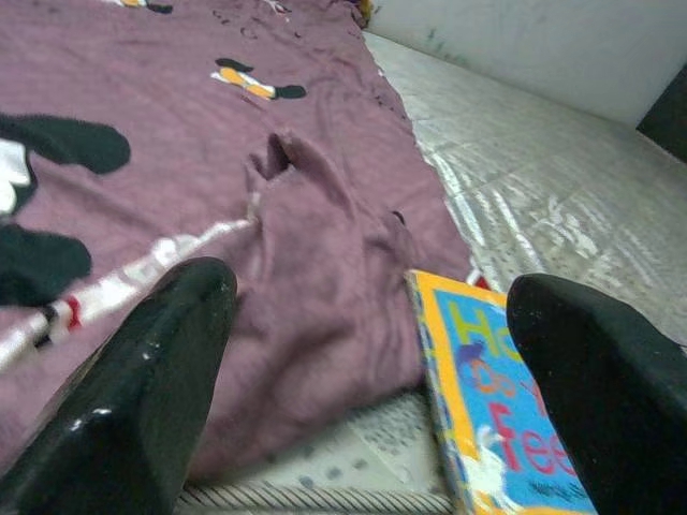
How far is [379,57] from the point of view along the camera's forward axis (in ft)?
3.48

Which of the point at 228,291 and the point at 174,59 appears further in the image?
the point at 174,59

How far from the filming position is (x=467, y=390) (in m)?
0.29

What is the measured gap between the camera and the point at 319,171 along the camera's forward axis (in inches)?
11.72

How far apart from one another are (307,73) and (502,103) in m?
0.68

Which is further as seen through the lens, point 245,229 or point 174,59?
point 174,59

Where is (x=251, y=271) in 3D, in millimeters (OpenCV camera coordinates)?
(-44, 7, 198)

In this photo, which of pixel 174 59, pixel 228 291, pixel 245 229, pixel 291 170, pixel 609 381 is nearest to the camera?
pixel 609 381

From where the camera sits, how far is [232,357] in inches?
7.17

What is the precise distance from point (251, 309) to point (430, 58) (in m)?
1.31

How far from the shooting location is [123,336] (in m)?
0.07

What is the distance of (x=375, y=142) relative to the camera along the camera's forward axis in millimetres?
557

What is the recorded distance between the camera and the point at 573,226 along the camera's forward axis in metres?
0.65

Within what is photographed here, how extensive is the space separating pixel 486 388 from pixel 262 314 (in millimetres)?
180

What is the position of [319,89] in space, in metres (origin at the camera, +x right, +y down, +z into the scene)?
(-0.043, -0.253, 0.659)

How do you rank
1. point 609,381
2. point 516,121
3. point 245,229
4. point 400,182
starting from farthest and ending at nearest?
point 516,121 > point 400,182 > point 245,229 > point 609,381

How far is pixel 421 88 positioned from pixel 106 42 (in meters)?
0.64

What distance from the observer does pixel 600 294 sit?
82 mm

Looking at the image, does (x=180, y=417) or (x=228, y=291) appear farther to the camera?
(x=228, y=291)

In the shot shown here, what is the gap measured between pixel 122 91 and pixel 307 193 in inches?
11.72

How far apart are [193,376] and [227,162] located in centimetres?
35.3

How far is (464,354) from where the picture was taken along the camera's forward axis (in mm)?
309

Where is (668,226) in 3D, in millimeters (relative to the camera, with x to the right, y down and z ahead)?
(606, -56, 821)
